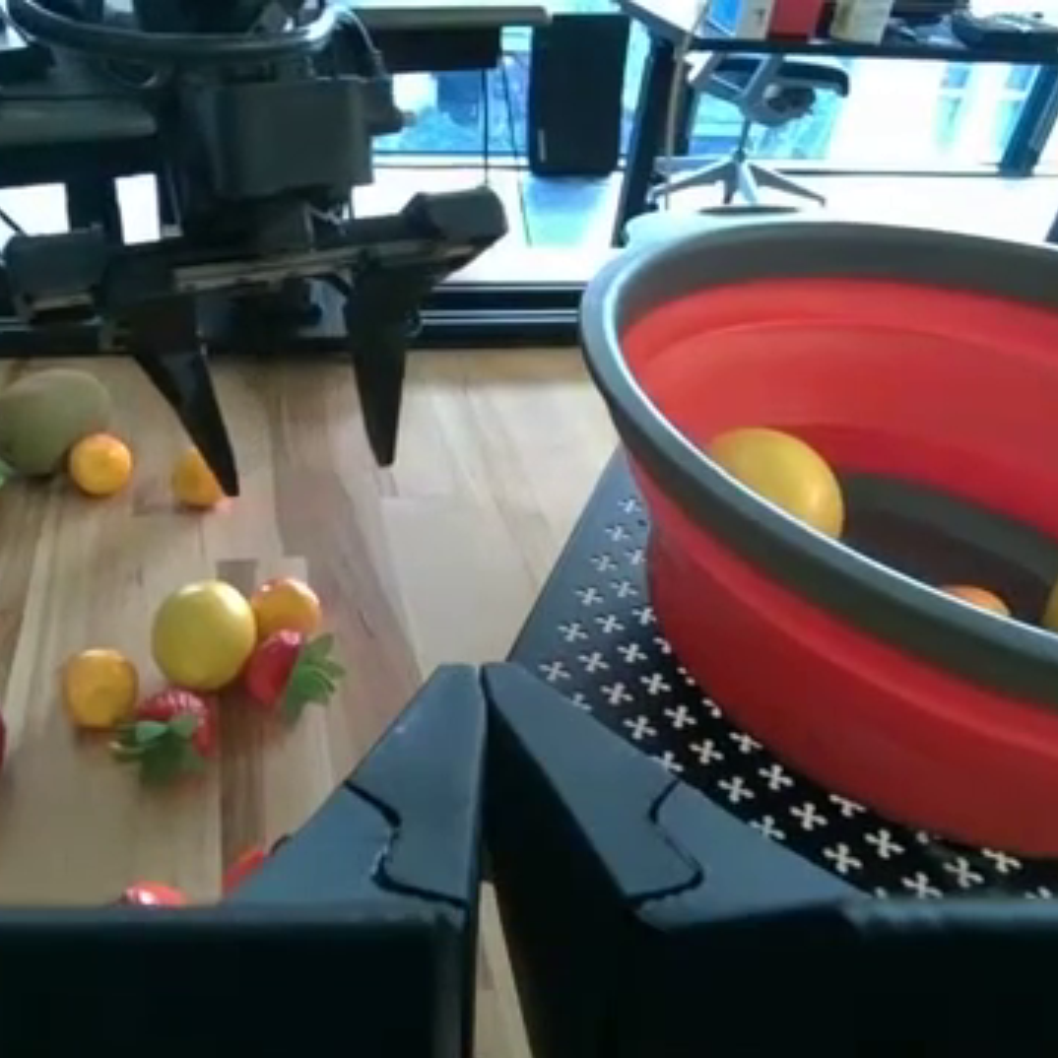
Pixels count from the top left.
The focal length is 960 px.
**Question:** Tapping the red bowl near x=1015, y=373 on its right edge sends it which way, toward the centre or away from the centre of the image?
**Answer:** toward the centre

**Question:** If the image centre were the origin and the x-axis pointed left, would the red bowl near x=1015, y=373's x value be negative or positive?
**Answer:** negative

